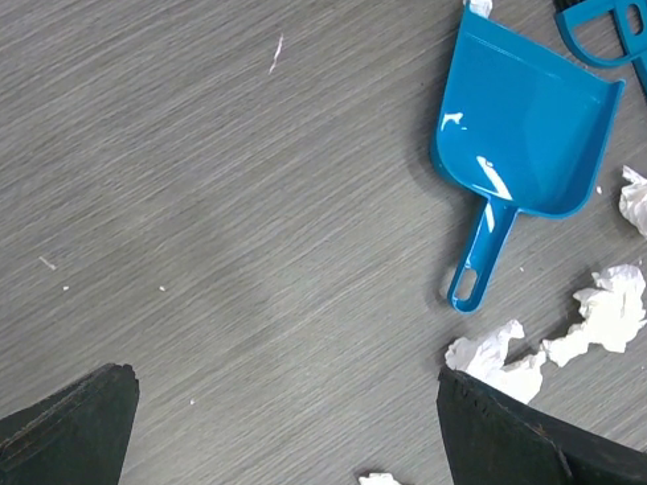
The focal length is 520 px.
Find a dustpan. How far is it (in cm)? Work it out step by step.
Pixel: (527, 118)
Edge pixels: (465, 311), (544, 47)
Apparent span = √((544 − 465)² + (311 − 47)²) = 276 px
Physical span ≈ 18.3 cm
Depth = focal length × physical span ÷ apparent span = 520 × 18.3 ÷ 276 = 34.5 cm
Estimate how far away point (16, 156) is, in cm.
29.5
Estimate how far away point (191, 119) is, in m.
0.31
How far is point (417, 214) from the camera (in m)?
0.34
